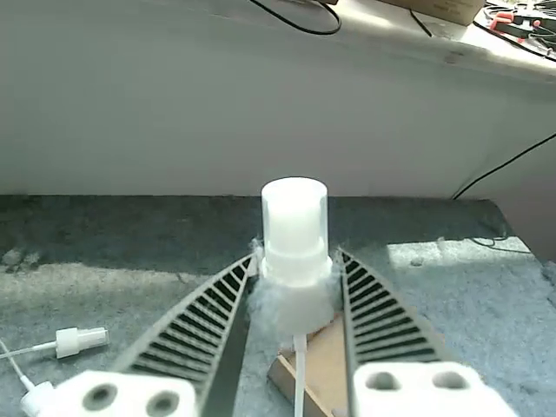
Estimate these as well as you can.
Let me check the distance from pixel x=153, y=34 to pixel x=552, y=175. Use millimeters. It comes to 721 mm.
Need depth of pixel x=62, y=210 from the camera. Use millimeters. Around 444 mm.
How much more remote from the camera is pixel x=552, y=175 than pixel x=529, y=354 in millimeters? Something like 229 mm.
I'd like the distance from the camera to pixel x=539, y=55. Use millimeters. Roughly 479 mm from the viewpoint.
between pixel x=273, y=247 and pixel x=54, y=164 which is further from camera My answer is pixel x=54, y=164.
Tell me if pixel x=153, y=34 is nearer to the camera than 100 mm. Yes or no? No
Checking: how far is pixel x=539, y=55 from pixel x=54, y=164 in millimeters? Approximately 581 mm.
